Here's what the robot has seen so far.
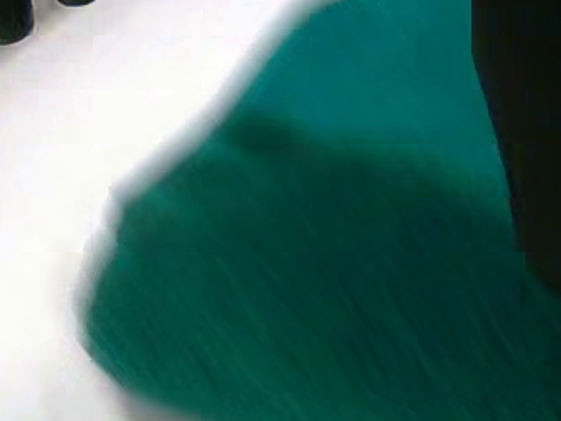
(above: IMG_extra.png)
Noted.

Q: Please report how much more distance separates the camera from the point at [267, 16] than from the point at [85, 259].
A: 0.108m
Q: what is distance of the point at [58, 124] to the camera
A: 0.421m
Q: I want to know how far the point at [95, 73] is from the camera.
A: 0.461m
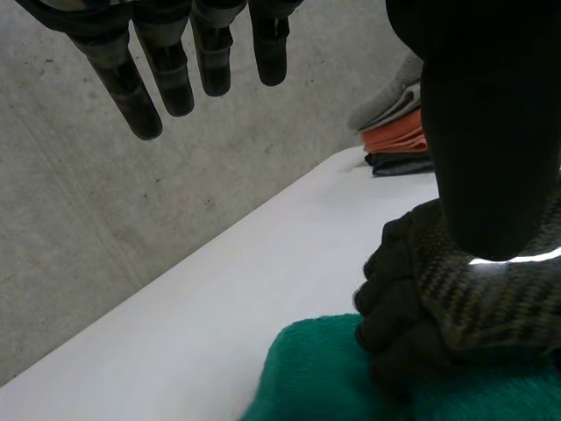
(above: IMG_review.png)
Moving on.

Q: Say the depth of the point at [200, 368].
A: 0.367m
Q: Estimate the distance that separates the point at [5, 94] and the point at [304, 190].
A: 0.571m
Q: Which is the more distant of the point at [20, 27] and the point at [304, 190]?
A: the point at [304, 190]
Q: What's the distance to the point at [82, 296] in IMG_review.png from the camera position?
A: 0.611m
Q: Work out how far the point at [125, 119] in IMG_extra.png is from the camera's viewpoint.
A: 0.377m
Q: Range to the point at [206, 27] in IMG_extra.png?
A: 0.424m
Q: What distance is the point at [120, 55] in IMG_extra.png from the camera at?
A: 0.466m
